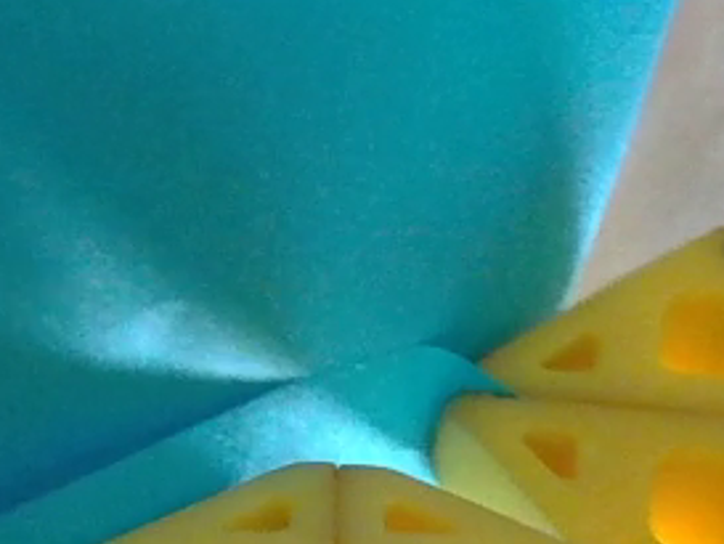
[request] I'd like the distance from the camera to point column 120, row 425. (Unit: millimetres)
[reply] 81 mm
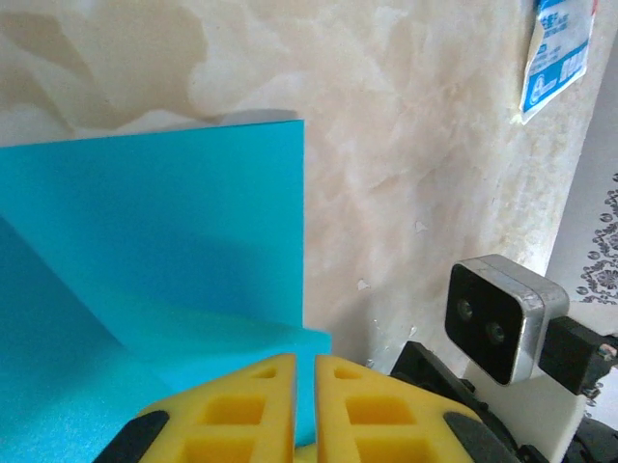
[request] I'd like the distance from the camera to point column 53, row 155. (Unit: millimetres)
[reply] 73 mm
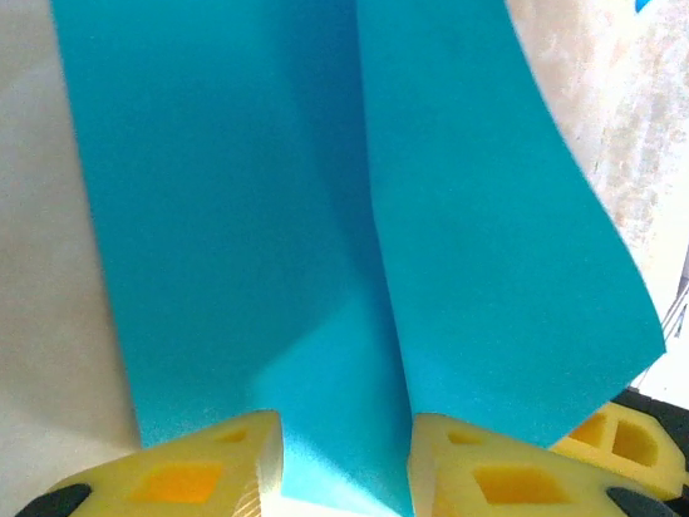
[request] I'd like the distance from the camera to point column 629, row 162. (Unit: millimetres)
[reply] 268 mm
